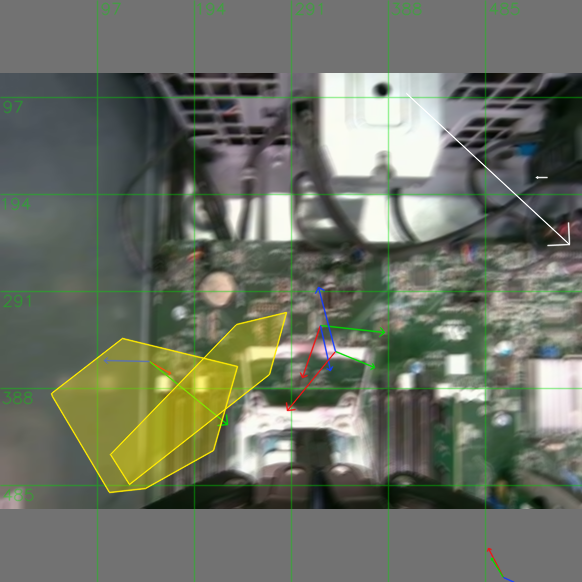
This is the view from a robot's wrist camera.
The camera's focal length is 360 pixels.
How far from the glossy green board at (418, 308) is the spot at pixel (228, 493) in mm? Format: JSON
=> {"value_mm": 167}
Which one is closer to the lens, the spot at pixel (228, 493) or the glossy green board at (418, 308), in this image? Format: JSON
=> {"value": "spot at pixel (228, 493)"}
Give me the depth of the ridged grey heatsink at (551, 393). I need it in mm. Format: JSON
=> {"value_mm": 208}
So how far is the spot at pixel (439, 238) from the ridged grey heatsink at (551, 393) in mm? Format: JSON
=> {"value_mm": 112}
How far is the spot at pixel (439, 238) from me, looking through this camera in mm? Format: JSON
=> {"value_mm": 217}
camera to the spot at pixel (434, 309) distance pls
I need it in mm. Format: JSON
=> {"value_mm": 221}
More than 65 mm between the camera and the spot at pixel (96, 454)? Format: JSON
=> {"value": true}
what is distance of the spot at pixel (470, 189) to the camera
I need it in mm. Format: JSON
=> {"value_mm": 213}
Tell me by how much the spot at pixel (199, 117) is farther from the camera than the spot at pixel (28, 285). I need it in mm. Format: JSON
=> {"value_mm": 80}
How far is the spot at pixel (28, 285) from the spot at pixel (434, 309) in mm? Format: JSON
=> {"value_mm": 205}
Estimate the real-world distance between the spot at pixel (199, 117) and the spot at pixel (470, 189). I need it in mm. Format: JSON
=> {"value_mm": 162}
